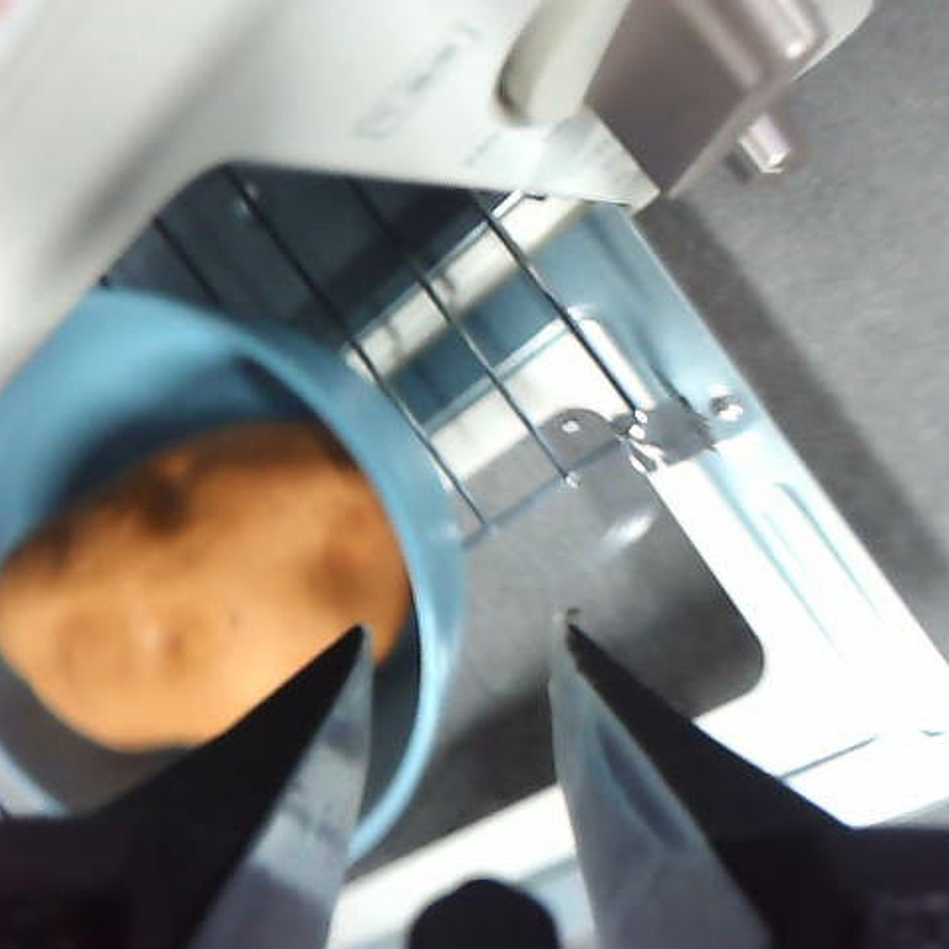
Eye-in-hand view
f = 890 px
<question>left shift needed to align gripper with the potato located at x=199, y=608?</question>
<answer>Yes.</answer>
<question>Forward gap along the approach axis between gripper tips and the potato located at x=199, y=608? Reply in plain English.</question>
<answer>Moving straight along its axis, the tool tip reaches the level of the potato located at x=199, y=608 after 2.8 cm.</answer>
